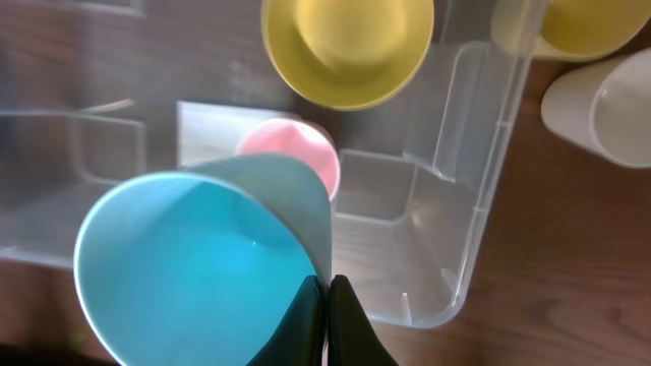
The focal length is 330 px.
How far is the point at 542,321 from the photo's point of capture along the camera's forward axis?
354 millimetres

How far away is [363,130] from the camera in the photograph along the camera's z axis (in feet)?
1.04

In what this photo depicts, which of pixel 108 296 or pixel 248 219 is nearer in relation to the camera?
pixel 108 296

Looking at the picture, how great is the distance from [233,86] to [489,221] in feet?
0.94

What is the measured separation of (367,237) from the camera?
348mm

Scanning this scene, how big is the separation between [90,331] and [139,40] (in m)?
0.37

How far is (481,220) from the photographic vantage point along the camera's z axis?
0.20 m

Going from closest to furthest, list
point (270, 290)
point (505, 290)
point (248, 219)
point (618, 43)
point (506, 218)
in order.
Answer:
point (270, 290) < point (248, 219) < point (618, 43) < point (506, 218) < point (505, 290)

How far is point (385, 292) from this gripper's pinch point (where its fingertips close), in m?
0.29

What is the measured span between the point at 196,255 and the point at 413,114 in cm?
23.6

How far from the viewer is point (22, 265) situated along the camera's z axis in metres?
0.40

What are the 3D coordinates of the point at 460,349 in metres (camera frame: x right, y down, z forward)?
(0.158, 0.192, 0.375)

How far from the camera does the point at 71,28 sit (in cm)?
31.5

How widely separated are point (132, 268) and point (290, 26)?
0.21 metres

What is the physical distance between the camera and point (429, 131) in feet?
1.02

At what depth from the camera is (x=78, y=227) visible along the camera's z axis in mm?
378

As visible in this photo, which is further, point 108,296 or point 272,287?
point 272,287

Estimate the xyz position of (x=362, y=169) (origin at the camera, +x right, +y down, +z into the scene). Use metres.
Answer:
(0.040, -0.012, 0.328)

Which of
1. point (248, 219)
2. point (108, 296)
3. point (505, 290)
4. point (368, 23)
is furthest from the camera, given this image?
point (505, 290)

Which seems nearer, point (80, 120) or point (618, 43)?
point (618, 43)

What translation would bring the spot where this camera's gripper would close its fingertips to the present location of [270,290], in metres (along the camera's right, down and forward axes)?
(-0.024, 0.015, 0.055)

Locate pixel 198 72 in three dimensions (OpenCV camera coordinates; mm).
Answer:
(-119, -105, 315)

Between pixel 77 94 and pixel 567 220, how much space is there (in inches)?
19.94

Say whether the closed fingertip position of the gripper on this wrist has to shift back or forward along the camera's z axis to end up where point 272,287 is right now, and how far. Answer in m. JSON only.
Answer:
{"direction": "forward", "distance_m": 0.057}

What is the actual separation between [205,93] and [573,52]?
304mm

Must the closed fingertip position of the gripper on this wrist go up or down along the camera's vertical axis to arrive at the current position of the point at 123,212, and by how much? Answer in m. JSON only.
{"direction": "up", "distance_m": 0.024}

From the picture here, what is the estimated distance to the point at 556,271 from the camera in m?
0.34
